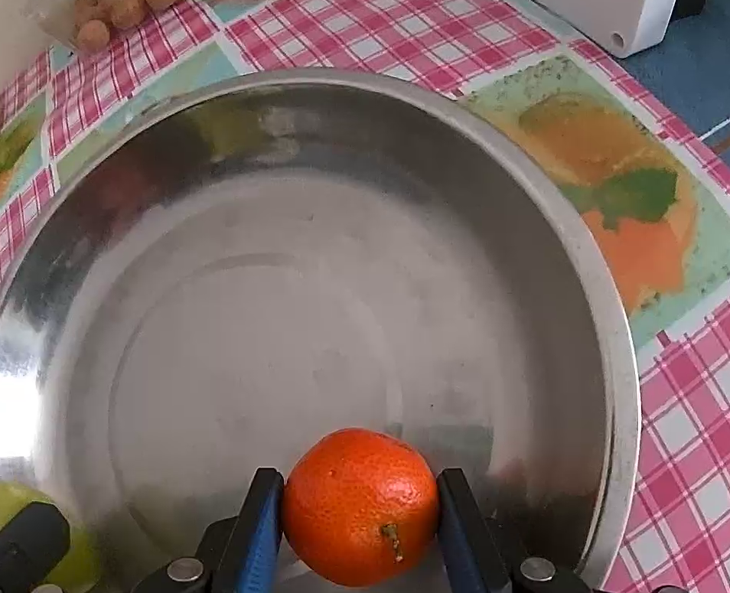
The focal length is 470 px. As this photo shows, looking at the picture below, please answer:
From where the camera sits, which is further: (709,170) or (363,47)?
(363,47)

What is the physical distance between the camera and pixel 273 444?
0.466 feet

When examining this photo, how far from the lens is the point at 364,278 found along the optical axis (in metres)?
0.15

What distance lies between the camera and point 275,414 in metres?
0.14

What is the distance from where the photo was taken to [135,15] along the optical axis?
0.836ft

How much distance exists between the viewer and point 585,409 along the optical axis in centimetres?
10.1

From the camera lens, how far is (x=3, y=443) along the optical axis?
14.4 cm

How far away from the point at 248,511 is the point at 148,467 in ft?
0.27

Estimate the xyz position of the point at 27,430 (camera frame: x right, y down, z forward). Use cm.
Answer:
(-14.3, 5.1, 15.4)

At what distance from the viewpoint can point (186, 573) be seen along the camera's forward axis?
0.07 metres

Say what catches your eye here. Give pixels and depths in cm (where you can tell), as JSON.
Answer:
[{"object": "apple", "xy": [1, 513]}, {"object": "orange tangerine", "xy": [361, 506], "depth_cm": 9.5}]

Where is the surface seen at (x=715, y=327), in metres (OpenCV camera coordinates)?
(0.114, 0.005, 0.121)

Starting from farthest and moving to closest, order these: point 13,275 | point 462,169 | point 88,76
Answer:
point 88,76 > point 13,275 > point 462,169

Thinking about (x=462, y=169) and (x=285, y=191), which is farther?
(x=285, y=191)

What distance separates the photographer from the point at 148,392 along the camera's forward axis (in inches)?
6.27

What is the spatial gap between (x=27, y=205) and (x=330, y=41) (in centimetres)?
19.0

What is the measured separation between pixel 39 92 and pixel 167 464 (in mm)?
320

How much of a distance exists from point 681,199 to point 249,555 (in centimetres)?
17.2
